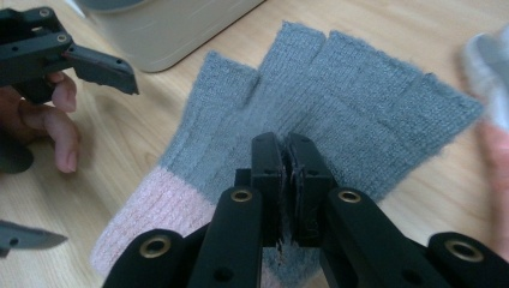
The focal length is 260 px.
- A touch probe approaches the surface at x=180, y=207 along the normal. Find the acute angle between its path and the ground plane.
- Approx. 61 deg.
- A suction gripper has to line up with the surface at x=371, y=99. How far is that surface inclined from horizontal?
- Approx. 24 deg.
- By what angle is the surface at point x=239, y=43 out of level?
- Approx. 0 deg.
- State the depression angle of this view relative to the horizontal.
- Approx. 61 deg.
